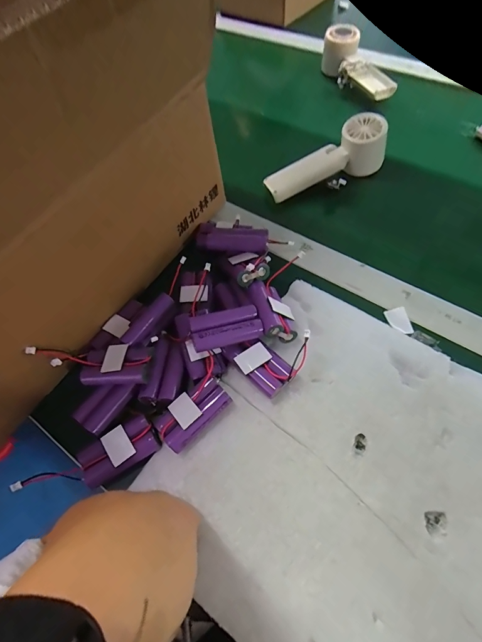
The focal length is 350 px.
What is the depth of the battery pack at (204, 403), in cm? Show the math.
Opposite edges: (161, 441), (221, 386)
Real size ≈ 7.3 cm
Size in the image = sqrt((221 - 161)^2 + (441 - 386)^2) = 81 px
Depth = focal length * real size / size in the image = 350 * 7.3 / 81 = 31.5 cm
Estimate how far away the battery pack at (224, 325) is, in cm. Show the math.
Opposite edges: (178, 334), (262, 322)
Real size ≈ 7.9 cm
Size in the image = sqrt((262 - 178)^2 + (334 - 322)^2) = 85 px
Depth = focal length * real size / size in the image = 350 * 7.9 / 85 = 32.5 cm
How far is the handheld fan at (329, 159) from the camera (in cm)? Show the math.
Opposite edges: (275, 203), (387, 122)
Real size ≈ 17.9 cm
Size in the image = sqrt((387 - 275)^2 + (203 - 122)^2) = 138 px
Depth = focal length * real size / size in the image = 350 * 17.9 / 138 = 45.4 cm
